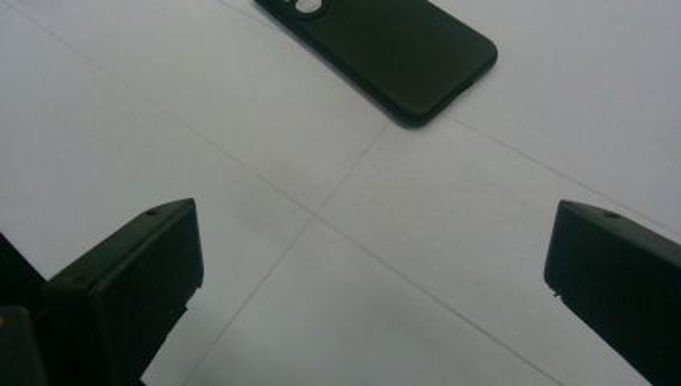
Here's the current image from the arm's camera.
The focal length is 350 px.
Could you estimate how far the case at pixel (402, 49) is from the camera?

That's 21.3 cm.

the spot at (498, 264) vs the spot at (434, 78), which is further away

That's the spot at (434, 78).

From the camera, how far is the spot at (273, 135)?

20.7 cm, roughly.

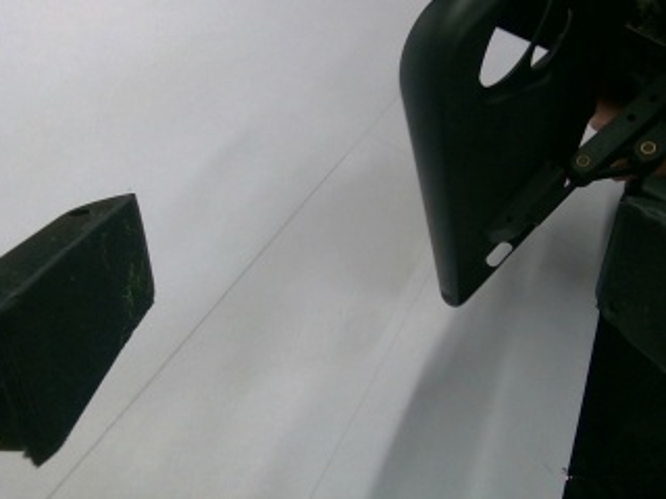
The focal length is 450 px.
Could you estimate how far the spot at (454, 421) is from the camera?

That's 23.3 cm.

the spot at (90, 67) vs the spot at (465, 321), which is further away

That's the spot at (90, 67).

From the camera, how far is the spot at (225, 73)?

35.5 cm, roughly.

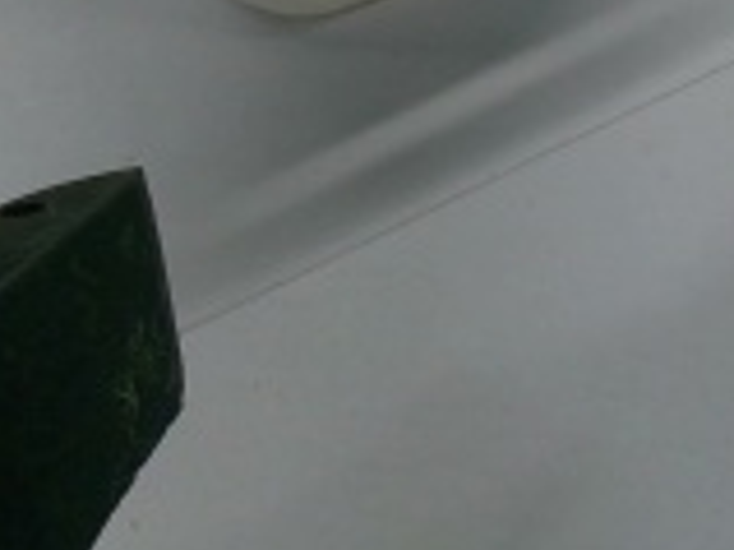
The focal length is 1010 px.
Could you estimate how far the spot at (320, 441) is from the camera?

That's 16.1 cm.

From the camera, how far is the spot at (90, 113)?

19.3 cm, roughly.

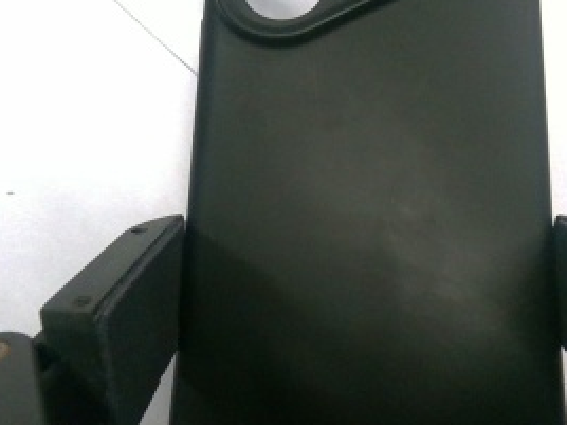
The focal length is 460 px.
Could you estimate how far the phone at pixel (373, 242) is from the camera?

That's 8.3 cm.

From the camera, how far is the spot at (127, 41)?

13.6 cm, roughly.

